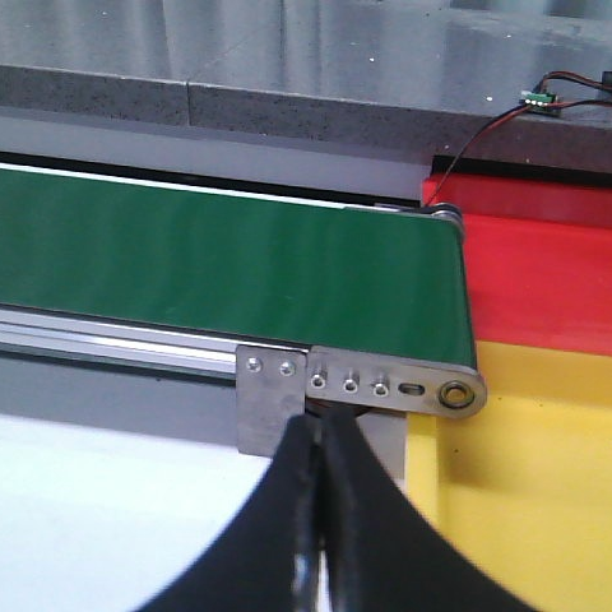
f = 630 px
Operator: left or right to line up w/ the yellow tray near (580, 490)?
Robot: right
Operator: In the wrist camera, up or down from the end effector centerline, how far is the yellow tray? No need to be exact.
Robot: 13 cm down
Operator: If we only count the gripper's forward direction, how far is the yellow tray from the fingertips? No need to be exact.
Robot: around 16 cm
